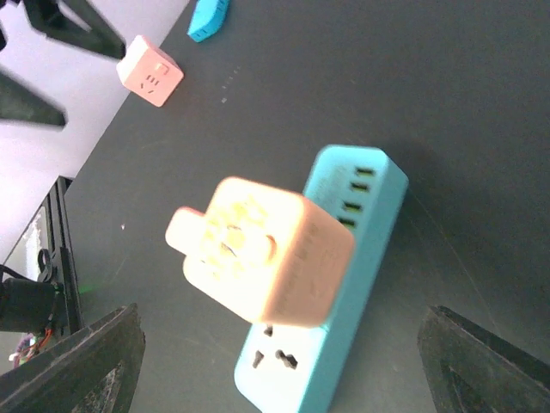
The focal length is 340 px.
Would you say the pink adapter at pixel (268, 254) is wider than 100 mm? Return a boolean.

false

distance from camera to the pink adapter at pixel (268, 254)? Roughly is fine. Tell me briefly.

Looks like 135 mm.

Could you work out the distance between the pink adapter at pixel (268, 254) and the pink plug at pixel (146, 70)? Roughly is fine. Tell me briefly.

Just about 388 mm.

